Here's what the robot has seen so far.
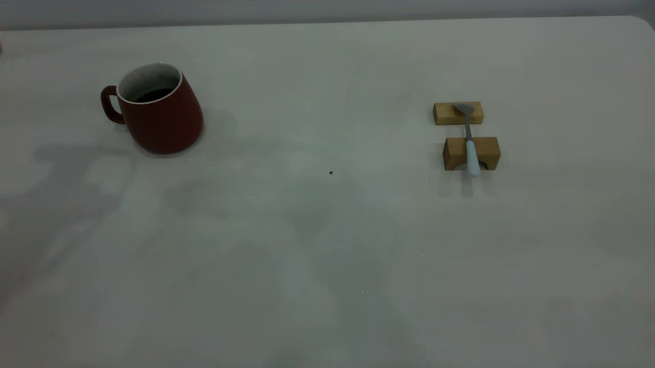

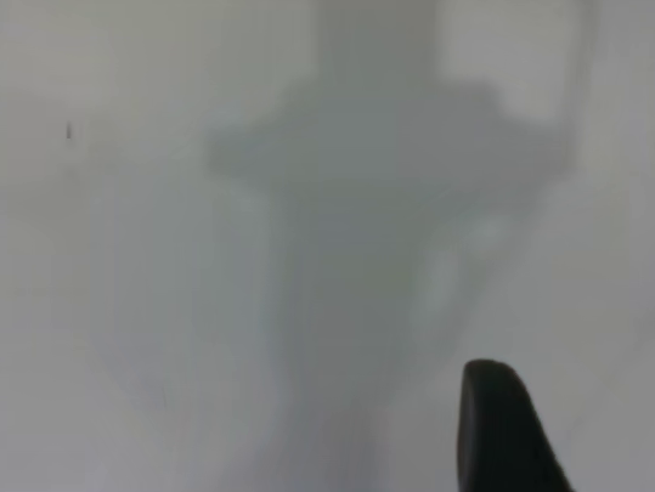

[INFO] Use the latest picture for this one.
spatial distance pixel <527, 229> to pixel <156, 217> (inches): 6.9
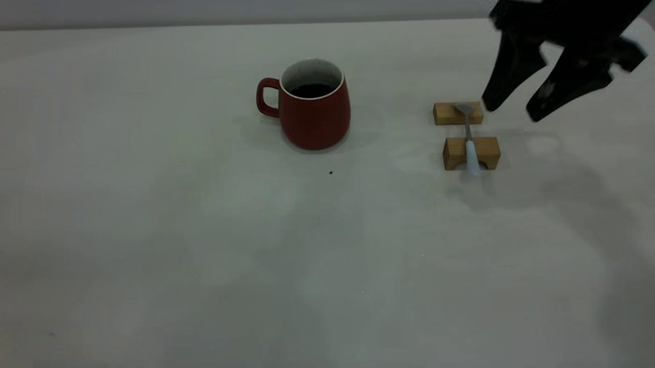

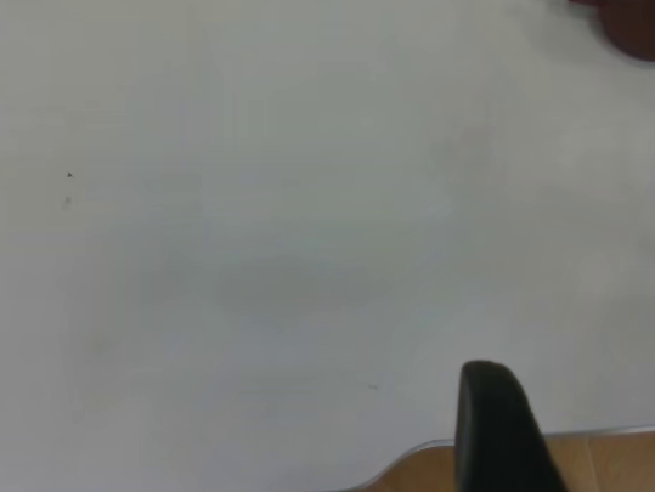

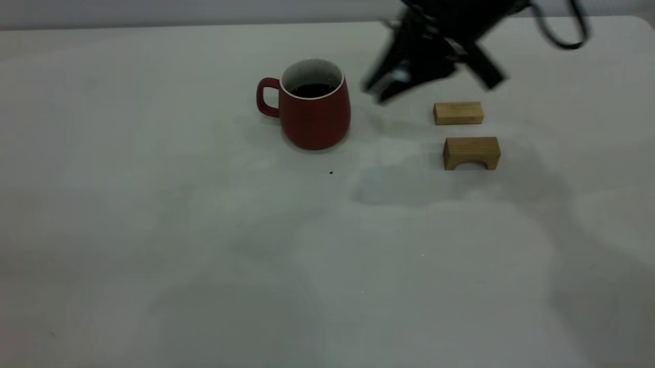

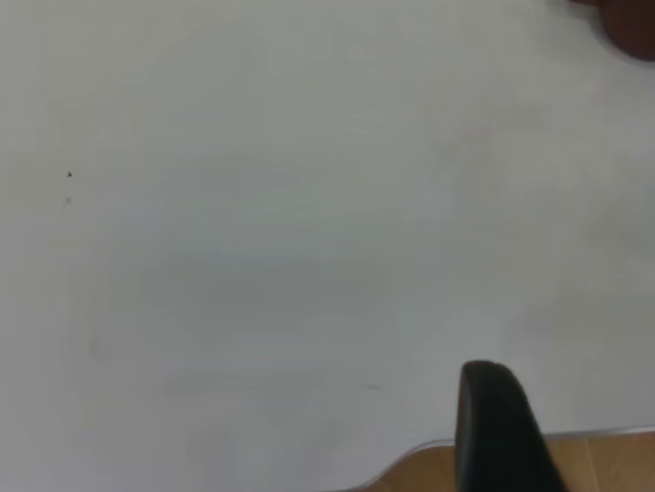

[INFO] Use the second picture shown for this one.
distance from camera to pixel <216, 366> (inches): 15.0
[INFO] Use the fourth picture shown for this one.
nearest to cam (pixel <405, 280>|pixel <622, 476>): pixel <405, 280>
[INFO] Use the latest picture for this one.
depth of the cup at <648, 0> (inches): 21.3
